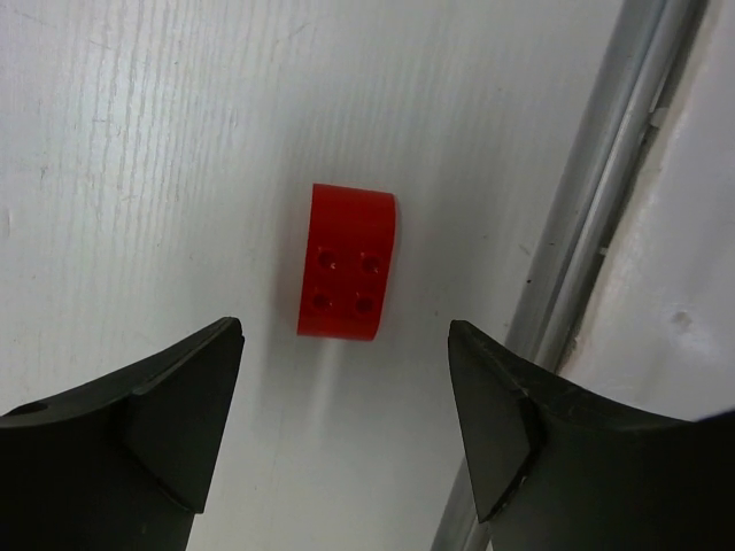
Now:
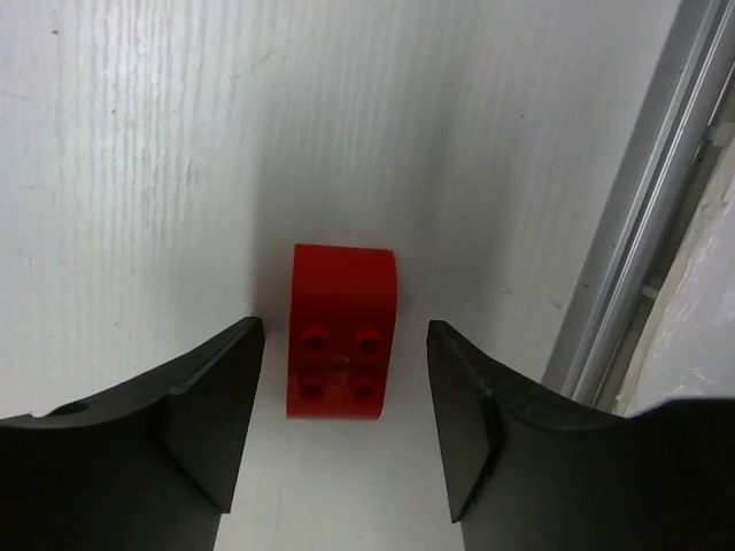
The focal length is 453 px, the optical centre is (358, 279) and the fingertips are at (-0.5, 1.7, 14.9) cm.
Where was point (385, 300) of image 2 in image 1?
[385, 232]
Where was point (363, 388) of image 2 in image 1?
[364, 300]
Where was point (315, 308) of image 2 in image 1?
[328, 233]
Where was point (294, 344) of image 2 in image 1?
[310, 260]
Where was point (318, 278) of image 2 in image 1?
[332, 211]
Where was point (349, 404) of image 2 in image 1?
[353, 313]
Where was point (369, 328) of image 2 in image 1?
[371, 251]
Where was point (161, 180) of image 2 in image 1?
[208, 122]
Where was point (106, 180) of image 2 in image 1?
[163, 119]
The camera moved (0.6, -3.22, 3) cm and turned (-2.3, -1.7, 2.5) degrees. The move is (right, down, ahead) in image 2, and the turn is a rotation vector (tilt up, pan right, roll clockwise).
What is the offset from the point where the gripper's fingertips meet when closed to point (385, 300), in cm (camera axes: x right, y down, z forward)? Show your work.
Same point in image 1: (385, 232)
Lens distortion: small
Corrected for the turn = (385, 232) rotated by (2.3, 1.7, -2.5) degrees = (396, 212)
Parallax in y = 212 - 300 = -88 px
Pixels from centre = 212 - 279 = -67 px
Depth = (focal length * move down - pixels from centre * move ahead) / parallax = (453 * (-3.22) - (-67) * 3) / (-88) = (-1458.66 - (-201)) / (-88) = -1257.66 / (-88) = 14.3 cm
Right of the camera = (x - centre x) * depth / focal length = (385 - 358) * 14.3 / 453 = 0.9 cm
Down from the camera = (y - centre y) * depth / focal length = (300 - 279) * 14.3 / 453 = 0.7 cm
Offset = (right, down, depth) - fingertips = (0.9, 0.7, 14.3) - (-0.5, 1.7, 14.9) = (1.4, -1.0, -0.6) cm
Between the fingers? maybe
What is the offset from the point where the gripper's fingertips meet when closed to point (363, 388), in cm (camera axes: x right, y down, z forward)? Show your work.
Same point in image 1: (364, 300)
Lens distortion: small
Corrected for the turn = (364, 300) rotated by (2.3, 1.7, -2.5) degrees = (378, 281)
Parallax in y = 281 - 388 = -107 px
Pixels from centre = 281 - 279 = 2 px
Depth = (focal length * move down - pixels from centre * move ahead) / parallax = (453 * (-3.22) - 2 * 3) / (-107) = (-1458.66 - 6) / (-107) = -1464.66 / (-107) = 13.7 cm
Right of the camera = (x - centre x) * depth / focal length = (363 - 358) * 13.7 / 453 = 0.2 cm
Down from the camera = (y - centre y) * depth / focal length = (388 - 279) * 13.7 / 453 = 3.3 cm
Offset = (right, down, depth) - fingertips = (0.2, 3.3, 13.7) - (-0.5, 1.7, 14.9) = (0.7, 1.6, -1.2) cm
Between the fingers? yes
